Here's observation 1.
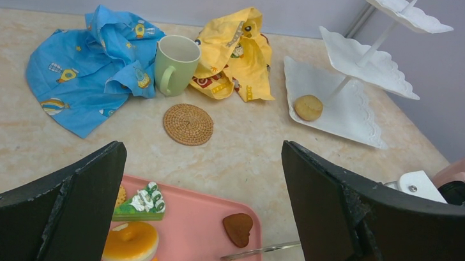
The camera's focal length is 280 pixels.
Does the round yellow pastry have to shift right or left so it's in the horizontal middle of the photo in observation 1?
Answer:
left
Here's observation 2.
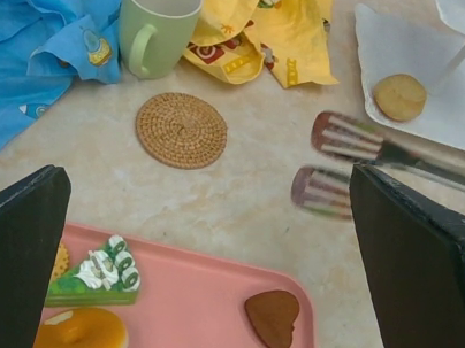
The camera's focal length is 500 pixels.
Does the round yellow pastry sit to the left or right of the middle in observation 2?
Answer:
right
